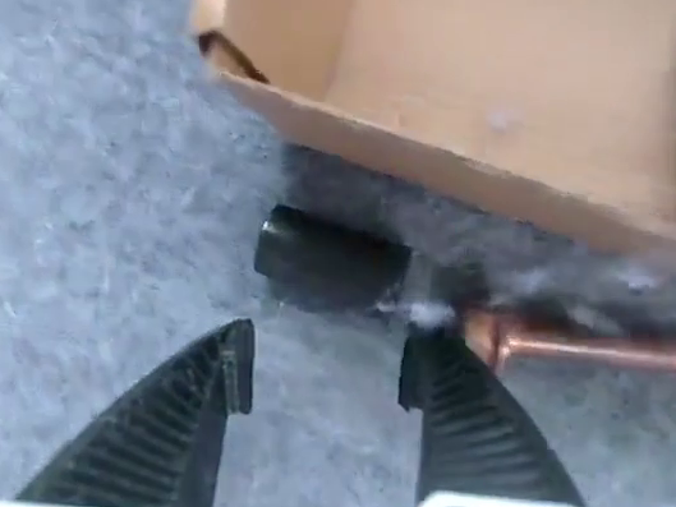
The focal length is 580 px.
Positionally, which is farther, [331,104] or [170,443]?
[331,104]

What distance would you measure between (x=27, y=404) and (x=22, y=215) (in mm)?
54

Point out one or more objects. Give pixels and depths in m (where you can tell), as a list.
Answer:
- box [450, 173]
- sleeve [329, 263]: 0.139 m

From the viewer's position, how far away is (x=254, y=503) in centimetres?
15.3

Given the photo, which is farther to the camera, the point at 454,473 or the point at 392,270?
the point at 392,270

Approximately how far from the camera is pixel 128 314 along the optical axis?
15.8 centimetres

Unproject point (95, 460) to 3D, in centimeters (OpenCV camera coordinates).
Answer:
(-3.5, 3.0, 8.3)

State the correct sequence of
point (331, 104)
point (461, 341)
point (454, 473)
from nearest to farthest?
point (454, 473) < point (461, 341) < point (331, 104)

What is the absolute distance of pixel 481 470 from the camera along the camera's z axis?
0.287 feet

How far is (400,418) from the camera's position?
0.479 feet

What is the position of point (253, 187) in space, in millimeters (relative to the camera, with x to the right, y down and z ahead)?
(-22, -18, 151)

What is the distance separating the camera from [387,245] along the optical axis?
14.3 cm

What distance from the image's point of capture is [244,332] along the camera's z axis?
0.12 m

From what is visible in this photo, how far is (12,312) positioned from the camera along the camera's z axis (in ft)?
0.54

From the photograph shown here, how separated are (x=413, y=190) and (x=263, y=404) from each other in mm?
67

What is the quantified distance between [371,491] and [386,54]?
0.11m

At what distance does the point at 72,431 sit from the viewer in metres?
0.16

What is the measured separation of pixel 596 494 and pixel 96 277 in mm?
137
